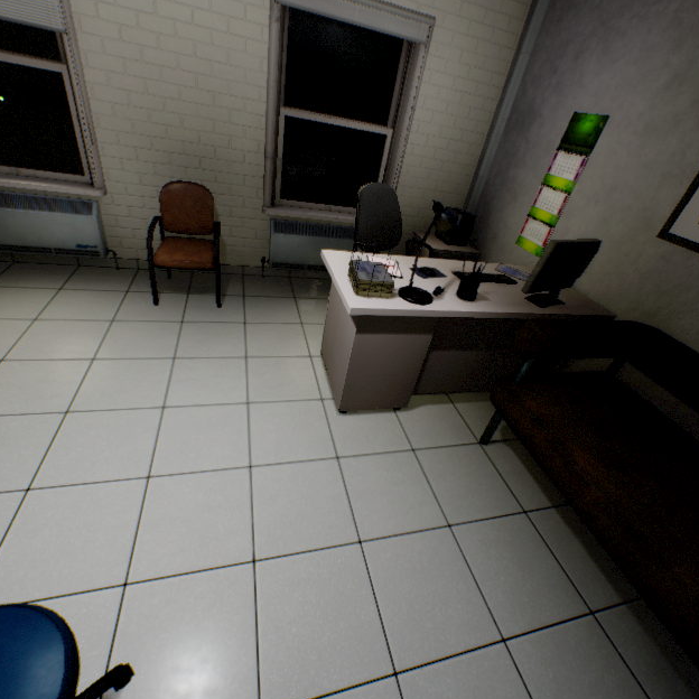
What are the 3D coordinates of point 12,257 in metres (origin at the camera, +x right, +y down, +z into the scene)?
(-3.06, -0.84, 3.28)

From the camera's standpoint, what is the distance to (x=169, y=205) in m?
3.13

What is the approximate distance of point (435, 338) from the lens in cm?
227

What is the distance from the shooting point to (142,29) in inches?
104

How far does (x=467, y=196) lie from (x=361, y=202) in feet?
5.34

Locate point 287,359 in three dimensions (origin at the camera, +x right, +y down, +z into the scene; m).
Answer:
(-0.49, 0.07, 2.84)

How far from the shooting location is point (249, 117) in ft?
10.2

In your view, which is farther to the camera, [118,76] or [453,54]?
[453,54]

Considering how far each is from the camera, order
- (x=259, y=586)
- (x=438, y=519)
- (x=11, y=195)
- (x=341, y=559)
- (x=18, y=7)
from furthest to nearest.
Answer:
(x=11, y=195), (x=18, y=7), (x=438, y=519), (x=341, y=559), (x=259, y=586)

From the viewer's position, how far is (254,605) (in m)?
1.48

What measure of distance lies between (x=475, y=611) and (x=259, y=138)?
3.72 meters

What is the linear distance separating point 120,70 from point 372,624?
396cm

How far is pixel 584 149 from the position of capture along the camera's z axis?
263 centimetres

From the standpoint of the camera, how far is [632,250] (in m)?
2.33

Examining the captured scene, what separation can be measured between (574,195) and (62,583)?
12.4 ft

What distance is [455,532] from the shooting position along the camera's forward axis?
1.89m

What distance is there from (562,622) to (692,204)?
231 centimetres

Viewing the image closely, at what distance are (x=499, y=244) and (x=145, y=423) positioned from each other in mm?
3365

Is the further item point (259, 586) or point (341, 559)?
point (341, 559)

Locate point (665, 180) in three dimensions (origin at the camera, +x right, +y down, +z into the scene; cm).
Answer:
(191, -102, 214)

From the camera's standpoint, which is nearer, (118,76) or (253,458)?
(253,458)

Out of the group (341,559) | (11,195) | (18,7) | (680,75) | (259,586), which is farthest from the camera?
(11,195)

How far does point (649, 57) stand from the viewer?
2.22 meters
